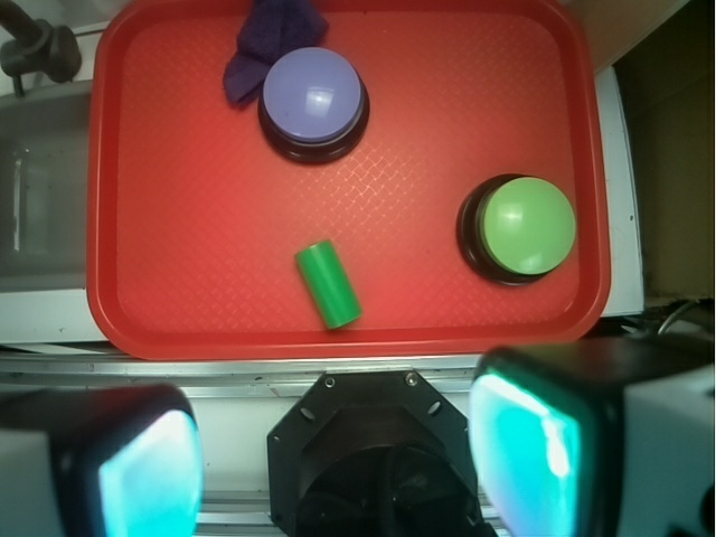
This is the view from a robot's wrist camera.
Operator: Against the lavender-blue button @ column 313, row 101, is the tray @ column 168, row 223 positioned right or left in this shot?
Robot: left
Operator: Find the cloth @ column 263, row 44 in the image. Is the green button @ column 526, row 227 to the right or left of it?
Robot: right
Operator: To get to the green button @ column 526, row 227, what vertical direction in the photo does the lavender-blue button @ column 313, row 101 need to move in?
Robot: down
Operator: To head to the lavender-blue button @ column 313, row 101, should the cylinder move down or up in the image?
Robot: up
